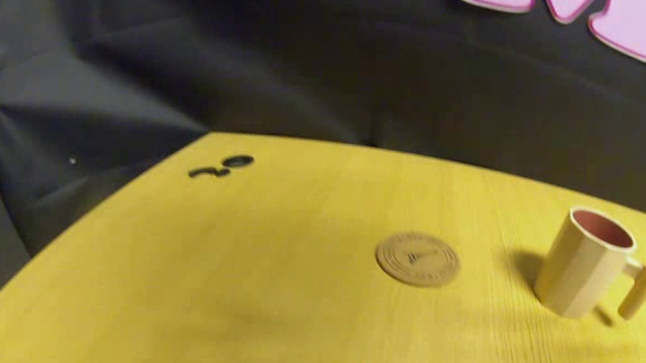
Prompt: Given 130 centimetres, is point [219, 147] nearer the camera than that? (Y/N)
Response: Y.

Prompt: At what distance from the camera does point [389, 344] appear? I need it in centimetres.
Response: Point [389, 344] sits about 25.1 centimetres away.

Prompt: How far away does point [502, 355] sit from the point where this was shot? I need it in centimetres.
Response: Its depth is about 23.4 centimetres.

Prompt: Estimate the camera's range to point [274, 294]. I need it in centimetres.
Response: Roughly 30.7 centimetres.

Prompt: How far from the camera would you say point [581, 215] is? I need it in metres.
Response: Approximately 0.297 metres.

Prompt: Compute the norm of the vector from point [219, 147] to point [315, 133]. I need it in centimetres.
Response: That's roughly 18.0 centimetres.

